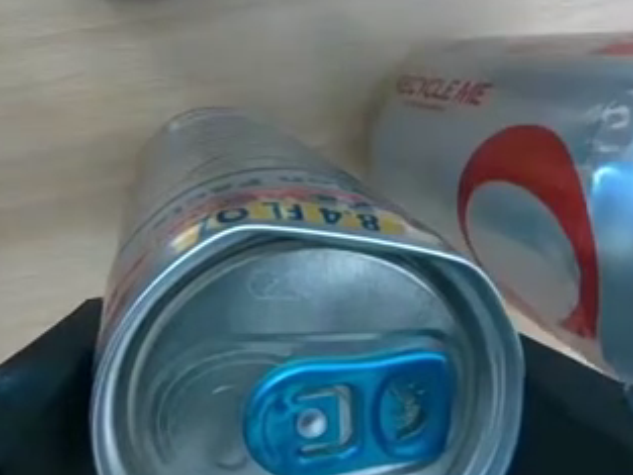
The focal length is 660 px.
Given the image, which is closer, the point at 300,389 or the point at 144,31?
the point at 300,389

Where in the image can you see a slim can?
(276, 231)

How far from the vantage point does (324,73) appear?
0.206 meters

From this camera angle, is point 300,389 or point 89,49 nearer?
point 300,389

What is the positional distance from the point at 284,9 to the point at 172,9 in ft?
0.111

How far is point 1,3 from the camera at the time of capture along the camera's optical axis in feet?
0.561

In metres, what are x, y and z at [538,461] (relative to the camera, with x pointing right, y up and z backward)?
(0.025, -0.025, -0.079)

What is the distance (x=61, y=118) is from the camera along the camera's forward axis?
7.24 inches

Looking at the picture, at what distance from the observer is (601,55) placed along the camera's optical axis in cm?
12.7

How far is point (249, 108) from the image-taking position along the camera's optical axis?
0.656ft

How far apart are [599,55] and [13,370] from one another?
11.4cm

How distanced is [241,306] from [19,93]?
0.444 feet

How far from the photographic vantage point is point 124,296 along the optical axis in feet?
0.254

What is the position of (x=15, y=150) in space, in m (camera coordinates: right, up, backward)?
(-0.089, 0.026, -0.182)

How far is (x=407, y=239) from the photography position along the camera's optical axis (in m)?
0.080

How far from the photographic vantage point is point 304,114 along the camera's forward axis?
0.206 meters

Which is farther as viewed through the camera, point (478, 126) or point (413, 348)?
point (478, 126)

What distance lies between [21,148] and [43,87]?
0.063 feet
